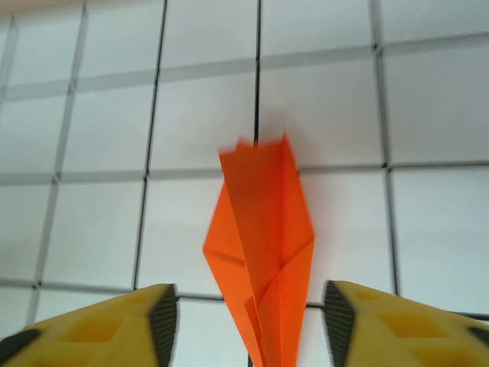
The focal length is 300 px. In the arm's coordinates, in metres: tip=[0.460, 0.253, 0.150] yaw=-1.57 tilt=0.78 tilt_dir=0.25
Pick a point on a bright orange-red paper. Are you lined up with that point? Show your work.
Bright orange-red paper: pixel (258, 245)
Going straight down, the gripper lands at: (293, 285)
Error right in the picture: about -0.019 m
Error up in the picture: about 0.027 m
Picture right, in the arm's axes = (cos(yaw), sin(yaw)) = (cos(-1.57), sin(-1.57)) = (0.001, -1.000)
Picture up, in the arm's axes = (-sin(yaw), cos(yaw)) = (1.000, 0.001)
Move = error right * picture right + error up * picture up = -0.019 * (0.001, -1.000) + 0.027 * (1.000, 0.001) = (0.027, 0.019) m
New position = tip + move = (0.460, 0.253) + (0.027, 0.019) = (0.487, 0.272) m
Length of the move = sqrt(0.027^2 + 0.019^2) = 0.033 m
Lined up (within 0.02 m)? 0.033 >= 0.02, so no
